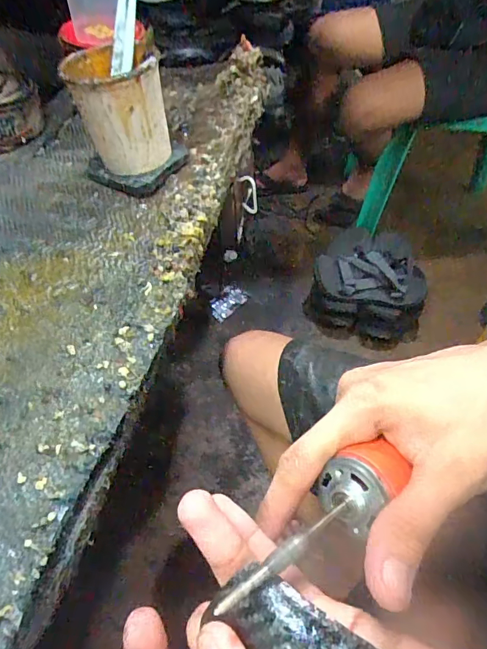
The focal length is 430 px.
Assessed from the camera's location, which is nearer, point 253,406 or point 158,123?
point 158,123

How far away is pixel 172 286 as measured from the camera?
39.2 cm

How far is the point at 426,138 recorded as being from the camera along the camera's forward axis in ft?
3.72

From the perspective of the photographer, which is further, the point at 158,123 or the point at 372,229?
the point at 372,229

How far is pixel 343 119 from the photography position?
4.148 feet

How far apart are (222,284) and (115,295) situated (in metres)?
0.84

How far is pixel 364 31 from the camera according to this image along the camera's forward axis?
113.3 cm

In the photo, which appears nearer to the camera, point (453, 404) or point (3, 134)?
point (453, 404)

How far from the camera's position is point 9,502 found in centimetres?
27.6

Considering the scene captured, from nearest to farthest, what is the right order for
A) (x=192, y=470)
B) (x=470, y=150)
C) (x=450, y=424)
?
(x=450, y=424) → (x=192, y=470) → (x=470, y=150)

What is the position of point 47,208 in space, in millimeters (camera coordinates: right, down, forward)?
(-205, -122, 455)

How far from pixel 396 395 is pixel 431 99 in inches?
41.31

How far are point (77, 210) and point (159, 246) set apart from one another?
0.11 metres

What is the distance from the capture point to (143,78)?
0.40 m

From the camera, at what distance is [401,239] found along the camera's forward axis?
141.4 centimetres

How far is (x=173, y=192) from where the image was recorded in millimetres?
471

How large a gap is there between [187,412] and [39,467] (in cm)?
68.1

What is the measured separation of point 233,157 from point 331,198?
1.01 meters

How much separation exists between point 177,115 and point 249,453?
0.67 meters

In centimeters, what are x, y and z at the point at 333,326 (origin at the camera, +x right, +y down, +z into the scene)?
(23.0, 0.5, 110.2)

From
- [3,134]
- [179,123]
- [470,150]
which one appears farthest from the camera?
[470,150]

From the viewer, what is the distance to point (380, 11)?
3.607 feet

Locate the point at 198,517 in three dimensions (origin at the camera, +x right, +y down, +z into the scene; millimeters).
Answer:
(-18, 80, 179)
